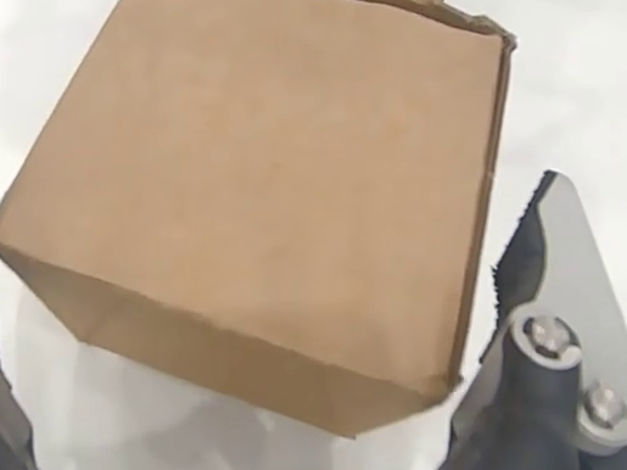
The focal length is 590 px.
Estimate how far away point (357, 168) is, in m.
0.112
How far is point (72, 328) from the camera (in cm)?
15.3
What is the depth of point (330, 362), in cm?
9.5
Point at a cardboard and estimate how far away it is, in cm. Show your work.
Pixel: (250, 199)
Edges: (68, 85), (481, 229)
Size in pixels = sqrt((481 - 68)**2 + (229 - 85)**2) = 437 px
Real size ~ 8.4 cm
Distance = focal length * real size / size in pixels = 590 * 8.4 / 437 = 11.3 cm
